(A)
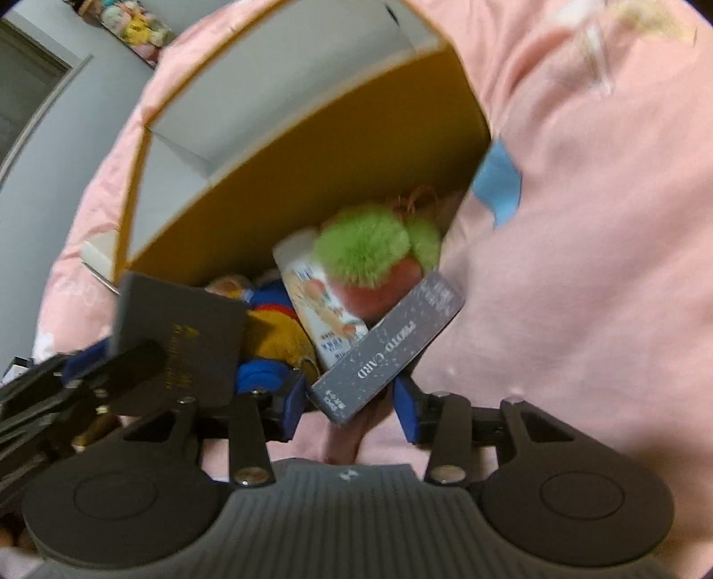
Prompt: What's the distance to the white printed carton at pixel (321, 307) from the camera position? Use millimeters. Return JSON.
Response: {"estimate_mm": 214}

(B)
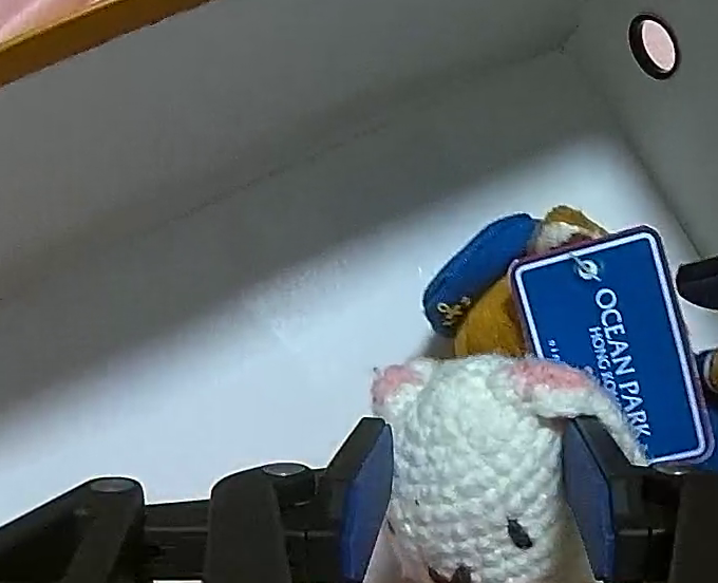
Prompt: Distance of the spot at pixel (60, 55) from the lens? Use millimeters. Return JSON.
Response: {"estimate_mm": 146}

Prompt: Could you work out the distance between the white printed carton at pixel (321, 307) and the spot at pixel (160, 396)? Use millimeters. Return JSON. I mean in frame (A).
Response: {"estimate_mm": 114}

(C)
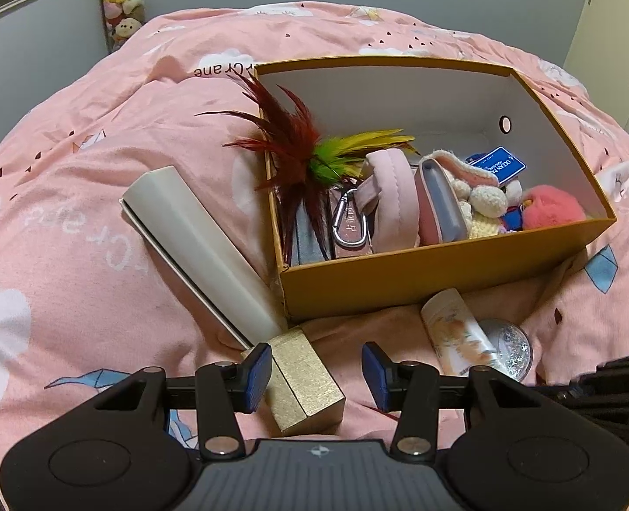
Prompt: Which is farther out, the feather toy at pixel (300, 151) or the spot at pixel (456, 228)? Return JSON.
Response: {"estimate": "feather toy at pixel (300, 151)"}

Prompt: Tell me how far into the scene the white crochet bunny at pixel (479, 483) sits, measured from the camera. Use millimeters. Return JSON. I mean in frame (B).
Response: {"estimate_mm": 139}

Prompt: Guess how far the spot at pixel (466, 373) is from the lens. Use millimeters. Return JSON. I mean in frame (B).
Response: {"estimate_mm": 150}

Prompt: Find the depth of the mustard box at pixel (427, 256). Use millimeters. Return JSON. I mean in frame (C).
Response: {"estimate_mm": 187}

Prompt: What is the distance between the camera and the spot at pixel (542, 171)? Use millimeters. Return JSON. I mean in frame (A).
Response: {"estimate_mm": 110}

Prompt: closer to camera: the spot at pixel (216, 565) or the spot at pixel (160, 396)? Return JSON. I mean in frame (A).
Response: {"estimate": "spot at pixel (216, 565)"}

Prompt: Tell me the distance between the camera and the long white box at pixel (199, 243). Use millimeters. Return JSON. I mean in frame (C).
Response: {"estimate_mm": 193}

